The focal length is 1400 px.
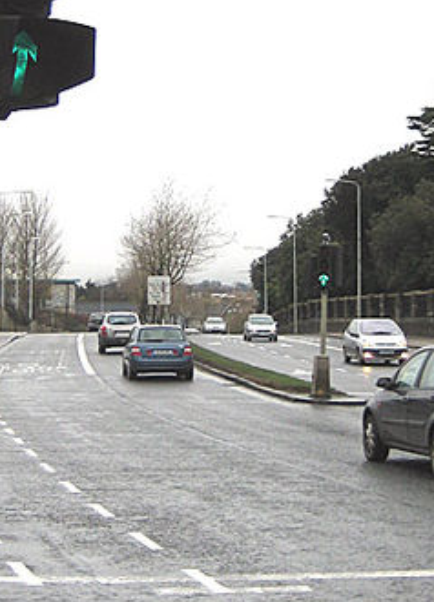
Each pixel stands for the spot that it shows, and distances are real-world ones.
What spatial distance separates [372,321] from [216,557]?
3899 centimetres

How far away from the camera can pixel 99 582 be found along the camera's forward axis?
9.98m

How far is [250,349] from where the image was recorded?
61.7 m

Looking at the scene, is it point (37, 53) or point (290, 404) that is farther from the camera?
point (290, 404)

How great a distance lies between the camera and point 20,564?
35.2 ft

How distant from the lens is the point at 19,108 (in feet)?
18.6

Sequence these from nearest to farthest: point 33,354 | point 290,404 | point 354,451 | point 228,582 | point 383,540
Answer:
point 228,582
point 383,540
point 354,451
point 290,404
point 33,354

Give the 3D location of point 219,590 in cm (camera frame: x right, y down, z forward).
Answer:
(2, 199, 971)

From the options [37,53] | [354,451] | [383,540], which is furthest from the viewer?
[354,451]

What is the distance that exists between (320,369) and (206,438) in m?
9.29

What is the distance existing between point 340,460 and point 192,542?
6943 millimetres

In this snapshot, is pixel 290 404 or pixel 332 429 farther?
pixel 290 404

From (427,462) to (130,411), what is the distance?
10.6 meters

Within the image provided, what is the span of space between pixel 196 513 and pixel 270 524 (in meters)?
0.97

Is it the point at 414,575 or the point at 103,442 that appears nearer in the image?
the point at 414,575

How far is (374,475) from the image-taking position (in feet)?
54.7

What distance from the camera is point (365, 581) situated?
10.0 metres

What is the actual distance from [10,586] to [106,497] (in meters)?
4.96

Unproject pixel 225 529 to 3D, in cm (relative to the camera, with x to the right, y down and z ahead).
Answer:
(7, 203, 1248)

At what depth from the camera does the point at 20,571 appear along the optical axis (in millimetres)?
10408

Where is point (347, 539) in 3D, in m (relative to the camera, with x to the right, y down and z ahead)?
(1.11, 2.02, 11.99)

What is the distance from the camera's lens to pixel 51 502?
1434cm

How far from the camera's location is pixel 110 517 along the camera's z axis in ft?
43.5
